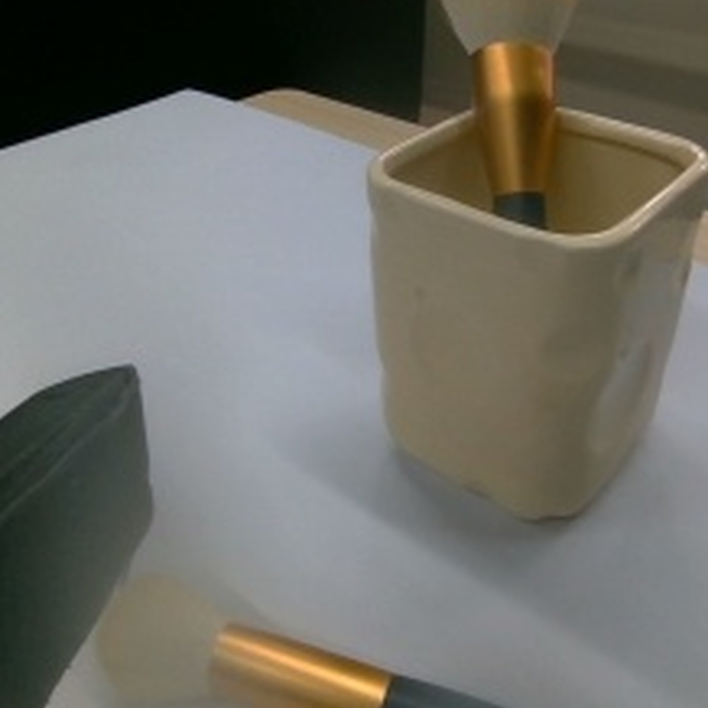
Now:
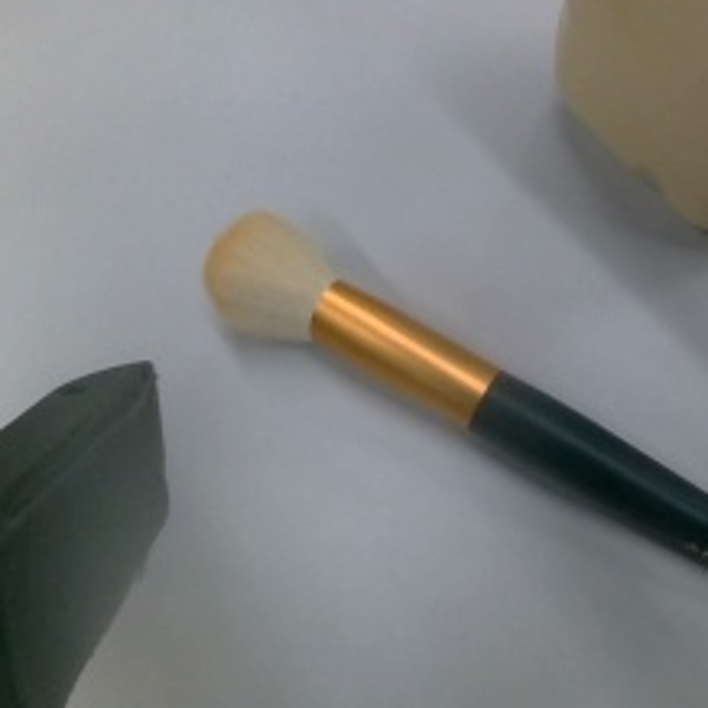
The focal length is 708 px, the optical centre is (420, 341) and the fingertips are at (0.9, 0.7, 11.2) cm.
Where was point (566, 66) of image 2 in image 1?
[395, 419]
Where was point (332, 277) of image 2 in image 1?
[224, 620]
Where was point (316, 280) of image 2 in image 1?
[210, 624]
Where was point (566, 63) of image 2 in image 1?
[394, 416]
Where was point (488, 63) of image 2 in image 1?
[331, 430]
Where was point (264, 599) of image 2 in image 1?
out of view
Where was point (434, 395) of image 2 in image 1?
out of view
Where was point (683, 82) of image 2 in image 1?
[483, 408]
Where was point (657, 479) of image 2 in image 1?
out of view
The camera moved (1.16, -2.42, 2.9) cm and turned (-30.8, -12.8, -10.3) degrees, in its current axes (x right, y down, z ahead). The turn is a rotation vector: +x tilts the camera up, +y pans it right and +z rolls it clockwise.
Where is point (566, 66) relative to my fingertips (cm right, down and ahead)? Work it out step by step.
Same point in image 1: (395, 419)
Lens distortion: small
Corrected for the turn = (395, 419) rotated by (30.8, 12.8, 10.3) degrees = (586, 26)
Disparity in y = 26 - 66 = -40 px
Pixels from centre = 26 - 341 = -315 px
Depth = (focal length * move down - pixels from centre * move ahead) / disparity = (708 * (-2.42) - (-315) * 2.9) / (-40) = (-1713.36 - (-913.5)) / (-40) = -799.86 / (-40) = 20.0 cm
Right of the camera = (x - centre x) * depth / focal length = (566 - 420) * 20.0 / 708 = 4.1 cm
Down from the camera = (y - centre y) * depth / focal length = (66 - 341) * 20.0 / 708 = -7.8 cm
Offset = (right, down, depth) - fingertips = (4.1, -7.8, 20.0) - (0.9, 0.7, 11.2) = (3.2, -8.5, 8.8) cm
If I closed now, would that point be between the fingertips? no
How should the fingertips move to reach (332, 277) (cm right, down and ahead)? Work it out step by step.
Same point in image 1: (224, 620)
Lens distortion: small
Corrected for the turn = (224, 620) rotated by (30.8, 12.8, 10.3) degrees = (386, 201)
Disparity in y = 201 - 277 = -76 px
Pixels from centre = 201 - 341 = -140 px
Depth = (focal length * move down - pixels from centre * move ahead) / disparity = (708 * (-2.42) - (-140) * 2.9) / (-76) = (-1713.36 - (-406)) / (-76) = -1307.36 / (-76) = 17.2 cm
Right of the camera = (x - centre x) * depth / focal length = (332 - 420) * 17.2 / 708 = -2.1 cm
Down from the camera = (y - centre y) * depth / focal length = (277 - 341) * 17.2 / 708 = -1.6 cm
Offset = (right, down, depth) - fingertips = (-2.1, -1.6, 17.2) - (0.9, 0.7, 11.2) = (-3.0, -2.3, 6.0) cm
If I closed now, would that point be between the fingertips? no
